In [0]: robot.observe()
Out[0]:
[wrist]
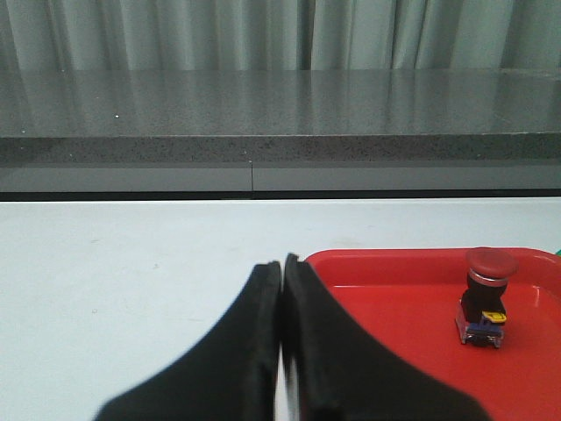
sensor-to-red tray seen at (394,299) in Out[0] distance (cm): 42
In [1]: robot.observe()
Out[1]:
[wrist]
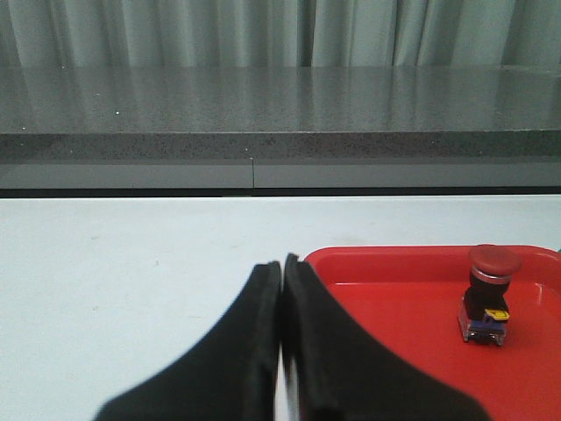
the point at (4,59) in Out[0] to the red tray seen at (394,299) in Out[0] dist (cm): 122
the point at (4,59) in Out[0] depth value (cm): 116
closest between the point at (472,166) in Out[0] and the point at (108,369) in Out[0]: point at (108,369) in Out[0]
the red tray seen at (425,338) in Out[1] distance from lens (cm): 36
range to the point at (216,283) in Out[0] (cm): 45
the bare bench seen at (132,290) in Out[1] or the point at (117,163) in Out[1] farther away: point at (117,163) in Out[1]
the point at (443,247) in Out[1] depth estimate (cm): 44
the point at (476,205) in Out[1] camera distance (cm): 60
